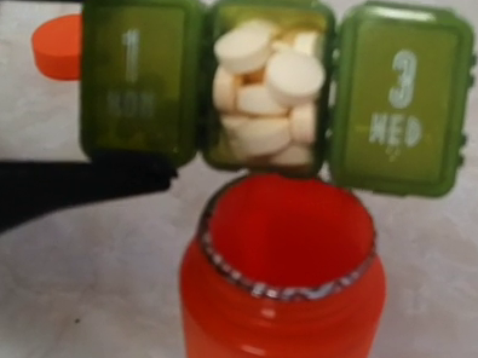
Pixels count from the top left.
Q1. Sweeping your eyes across from the right edge, would the orange cap at x=56, y=41 be seen after or before the midpoint?
A1. after

Q2. To bring the pill at x=293, y=74 toward the orange cap at x=56, y=41, should the gripper drag it rightward in the image?
A2. no

Q3. If a horizontal line swept down the image from its top edge, which would it touch first, the orange bottle at x=282, y=282 or the orange cap at x=56, y=41?
A3. the orange cap

Q4. Cropping away the lower part of the picture bit by bit, which of the pill at x=293, y=74 or the orange bottle at x=282, y=282 is the last to remain?
A4. the pill

